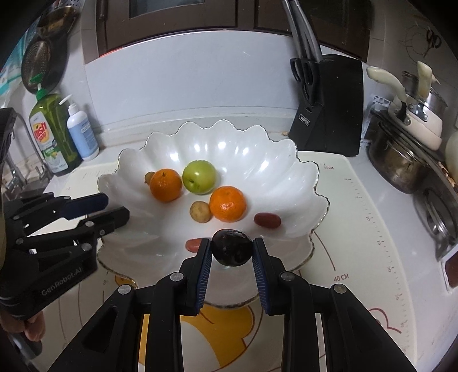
<question>If a function returns true when its first argument is nearer the camera, does `check(the green apple, the dark plum)` return true?
1) no 2) yes</question>
<answer>1) no</answer>
<question>If the two objects were actually the same size, which would look bigger in the image, the green apple or the dark plum?
1) the green apple 2) the dark plum</question>
<answer>2) the dark plum</answer>
